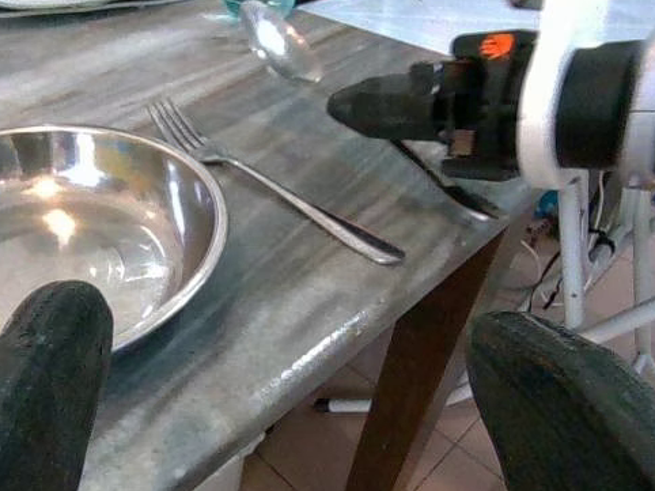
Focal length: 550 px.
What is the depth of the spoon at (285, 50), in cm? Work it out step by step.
Real size ≈ 6.0 cm
Endpoints: (241, 6), (316, 81)
Apparent size = √((316 - 241)² + (81 - 6)²) = 106 px
Depth = focal length · real size / apparent size = 550 · 6.0 / 106 = 31.1 cm
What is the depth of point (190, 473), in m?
0.175
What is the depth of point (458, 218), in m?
0.276
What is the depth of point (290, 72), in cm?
32.0
